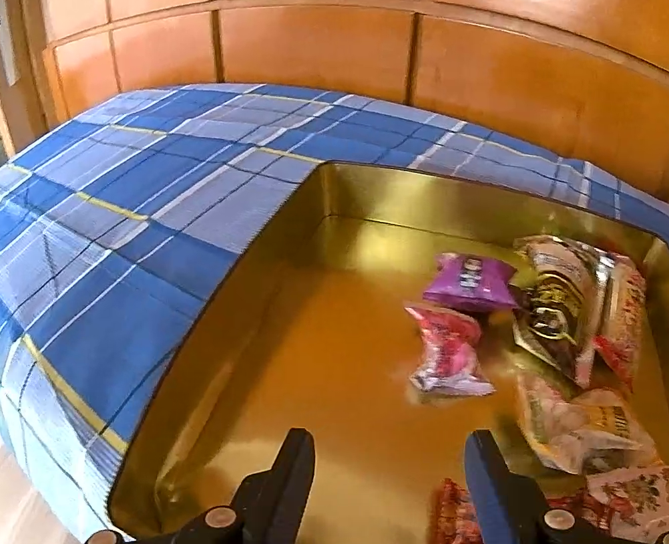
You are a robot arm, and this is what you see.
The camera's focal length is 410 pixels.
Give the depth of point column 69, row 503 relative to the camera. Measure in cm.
About 19.3 cm from the camera.
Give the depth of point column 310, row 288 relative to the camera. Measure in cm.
About 27.7 cm from the camera.
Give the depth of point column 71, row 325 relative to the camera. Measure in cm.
About 25.9 cm from the camera.
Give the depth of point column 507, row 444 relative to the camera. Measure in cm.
About 18.7 cm from the camera.
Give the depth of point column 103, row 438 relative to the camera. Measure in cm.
About 19.4 cm from the camera.
